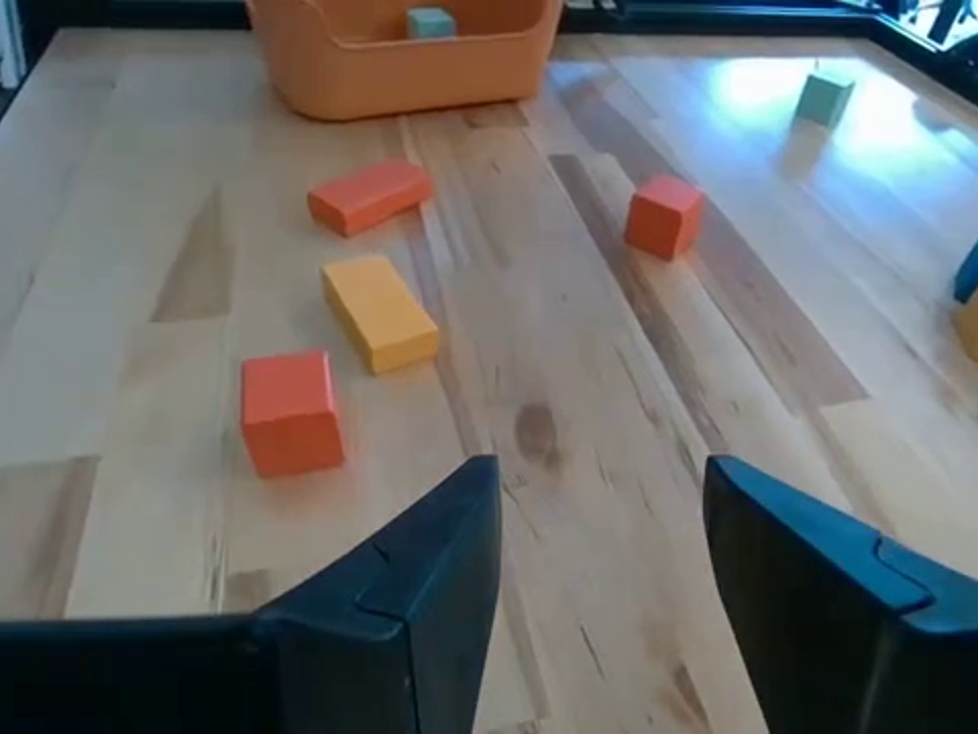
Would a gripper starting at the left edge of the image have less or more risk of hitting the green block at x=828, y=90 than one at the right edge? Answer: less
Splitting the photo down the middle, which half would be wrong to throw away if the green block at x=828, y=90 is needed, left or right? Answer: right
